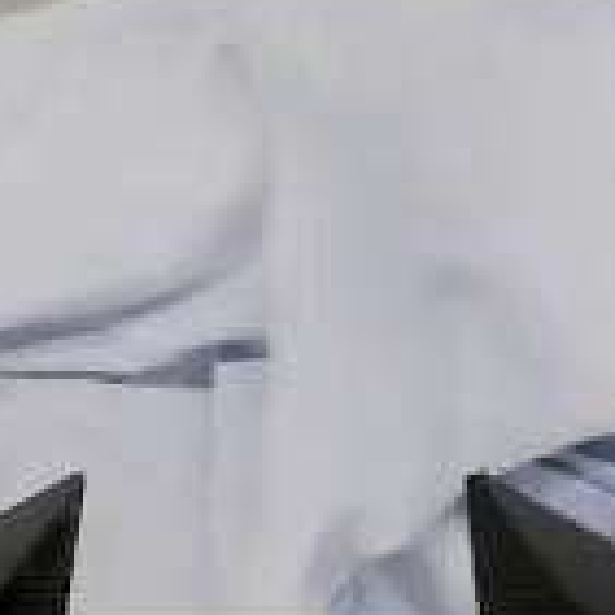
**Question:** What is the direct line distance between the spot at x=141, y=185 and the spot at x=451, y=372? Report lengths in cm. Round it.
**Answer:** 11 centimeters

**Question:** Find the depth of the spot at x=490, y=93. Report lengths in cm. Round it.
**Answer:** 27 centimeters

**Question:** Range to the spot at x=451, y=372? Report lengths in cm. Round it.
**Answer:** 29 centimeters

